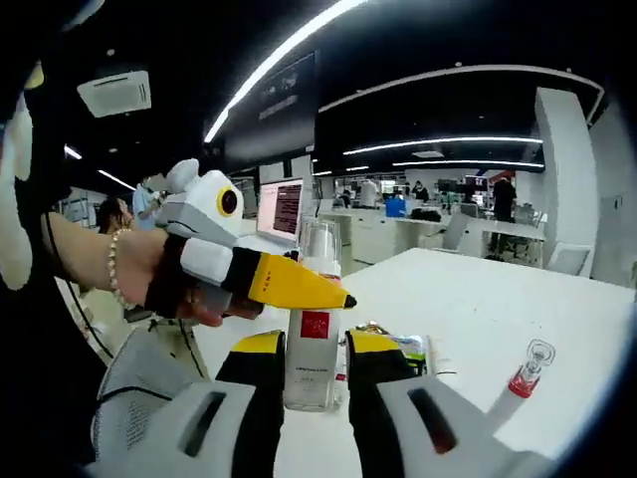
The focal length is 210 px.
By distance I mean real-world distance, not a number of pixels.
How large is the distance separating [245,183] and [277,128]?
4900 mm

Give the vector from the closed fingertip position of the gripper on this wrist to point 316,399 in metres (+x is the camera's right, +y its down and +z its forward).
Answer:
(-0.011, 0.023, -0.046)

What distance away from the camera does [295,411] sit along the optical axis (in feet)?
0.79

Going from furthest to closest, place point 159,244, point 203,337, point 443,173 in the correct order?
point 443,173, point 203,337, point 159,244

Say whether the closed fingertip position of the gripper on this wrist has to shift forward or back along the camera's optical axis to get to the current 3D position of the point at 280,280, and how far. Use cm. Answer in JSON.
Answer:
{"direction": "back", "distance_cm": 2.4}

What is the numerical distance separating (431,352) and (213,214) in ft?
1.41

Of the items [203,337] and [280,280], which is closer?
[280,280]

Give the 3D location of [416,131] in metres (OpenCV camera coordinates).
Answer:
(2.314, -2.472, 3.970)

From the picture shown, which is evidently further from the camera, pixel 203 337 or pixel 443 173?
pixel 443 173

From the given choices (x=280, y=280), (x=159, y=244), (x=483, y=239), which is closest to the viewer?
(x=280, y=280)

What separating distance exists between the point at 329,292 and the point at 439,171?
6.22 m

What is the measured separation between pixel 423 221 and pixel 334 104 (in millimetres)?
2437

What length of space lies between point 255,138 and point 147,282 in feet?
2.38

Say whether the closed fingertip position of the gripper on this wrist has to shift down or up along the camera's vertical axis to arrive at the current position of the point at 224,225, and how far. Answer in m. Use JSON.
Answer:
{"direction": "up", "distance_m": 0.068}

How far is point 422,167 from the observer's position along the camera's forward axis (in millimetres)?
5180

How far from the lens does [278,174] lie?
4.61 m

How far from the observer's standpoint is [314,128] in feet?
1.71

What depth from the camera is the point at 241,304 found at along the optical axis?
0.534 ft

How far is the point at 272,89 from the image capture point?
0.61 m

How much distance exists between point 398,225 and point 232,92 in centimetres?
305.0

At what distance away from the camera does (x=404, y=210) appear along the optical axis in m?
2.77

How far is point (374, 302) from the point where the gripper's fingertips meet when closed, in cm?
50.9

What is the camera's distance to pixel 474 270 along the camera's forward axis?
72.0 centimetres

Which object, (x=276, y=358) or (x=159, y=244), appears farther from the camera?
(x=159, y=244)

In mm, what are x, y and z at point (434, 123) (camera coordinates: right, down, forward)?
(2498, -2434, 3416)

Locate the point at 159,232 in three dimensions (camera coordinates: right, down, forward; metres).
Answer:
(-0.124, -0.006, 0.134)

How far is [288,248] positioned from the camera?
72.4cm
